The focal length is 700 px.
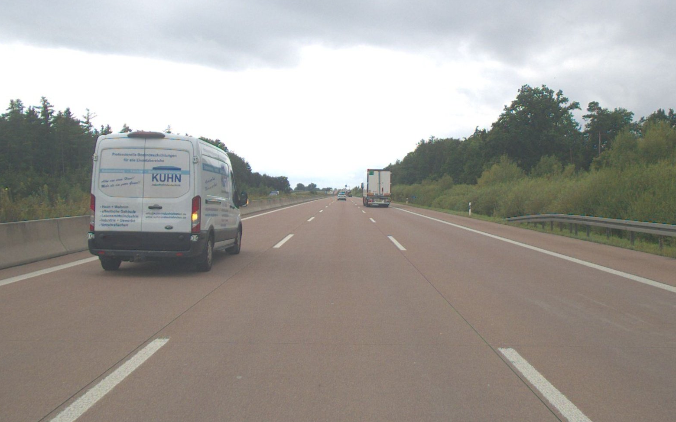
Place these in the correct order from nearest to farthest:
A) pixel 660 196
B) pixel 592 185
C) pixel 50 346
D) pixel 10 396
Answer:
1. pixel 10 396
2. pixel 50 346
3. pixel 660 196
4. pixel 592 185

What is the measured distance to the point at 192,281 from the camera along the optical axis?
1206 cm

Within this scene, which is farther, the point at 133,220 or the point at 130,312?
the point at 133,220

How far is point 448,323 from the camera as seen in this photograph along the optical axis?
835 centimetres

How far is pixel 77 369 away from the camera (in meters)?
6.08

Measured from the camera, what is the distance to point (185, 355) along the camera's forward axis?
6721 mm

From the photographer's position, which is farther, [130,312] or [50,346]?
[130,312]

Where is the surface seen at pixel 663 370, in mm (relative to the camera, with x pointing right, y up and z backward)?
(2903, -1357, -6206)

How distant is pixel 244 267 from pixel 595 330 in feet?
26.2

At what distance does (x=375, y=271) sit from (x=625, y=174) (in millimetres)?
23729

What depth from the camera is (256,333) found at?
25.1 feet

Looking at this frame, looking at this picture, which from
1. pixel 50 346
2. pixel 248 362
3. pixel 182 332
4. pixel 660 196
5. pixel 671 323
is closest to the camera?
pixel 248 362

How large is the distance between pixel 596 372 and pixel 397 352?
73.5 inches

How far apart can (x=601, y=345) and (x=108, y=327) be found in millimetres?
5376

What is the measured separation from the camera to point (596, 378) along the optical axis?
19.3 ft

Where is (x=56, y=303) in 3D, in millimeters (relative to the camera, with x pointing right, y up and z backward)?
(-3840, -1203, -9708)

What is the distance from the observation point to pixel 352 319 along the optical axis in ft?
28.0

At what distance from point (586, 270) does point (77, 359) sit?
1083 centimetres

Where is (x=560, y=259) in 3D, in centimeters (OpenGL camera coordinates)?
(534, -111, -1666)

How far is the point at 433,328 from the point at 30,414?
4.50 meters

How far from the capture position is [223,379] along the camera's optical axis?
19.2 ft

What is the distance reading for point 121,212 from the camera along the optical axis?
10.1m

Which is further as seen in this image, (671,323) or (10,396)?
(671,323)
